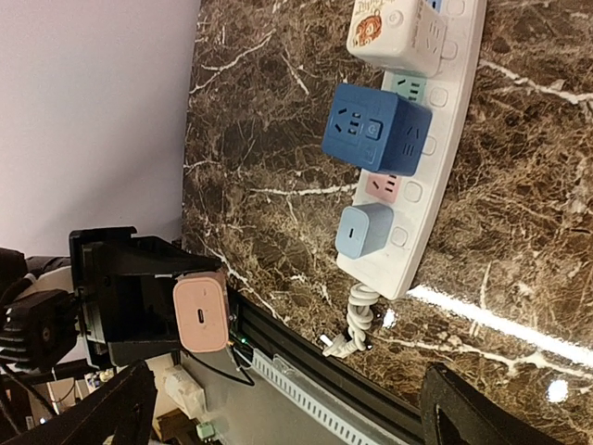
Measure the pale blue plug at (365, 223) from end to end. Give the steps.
Physical span ≈ 4.6 cm
Opposite edges: (357, 258), (370, 204)
Apparent span = sqrt((370 - 357)^2 + (258 - 204)^2) = 56 px
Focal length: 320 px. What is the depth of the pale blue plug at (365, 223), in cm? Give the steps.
Depth = focal length * physical span / apparent span = 320 * 4.6 / 56 = 26.3 cm
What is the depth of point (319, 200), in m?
0.378
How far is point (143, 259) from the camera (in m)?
0.178
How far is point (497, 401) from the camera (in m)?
0.224
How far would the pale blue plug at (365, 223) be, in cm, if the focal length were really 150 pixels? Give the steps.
Depth = focal length * physical span / apparent span = 150 * 4.6 / 56 = 12.3 cm
